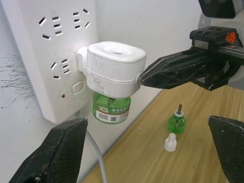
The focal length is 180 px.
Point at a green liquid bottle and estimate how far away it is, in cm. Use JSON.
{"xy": [111, 108], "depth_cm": 19.6}
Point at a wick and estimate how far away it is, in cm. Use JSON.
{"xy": [179, 108], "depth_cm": 42.8}
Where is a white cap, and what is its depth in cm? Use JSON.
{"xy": [170, 142], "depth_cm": 39.2}
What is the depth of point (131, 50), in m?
0.180
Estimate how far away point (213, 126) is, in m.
0.096
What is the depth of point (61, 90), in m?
0.191
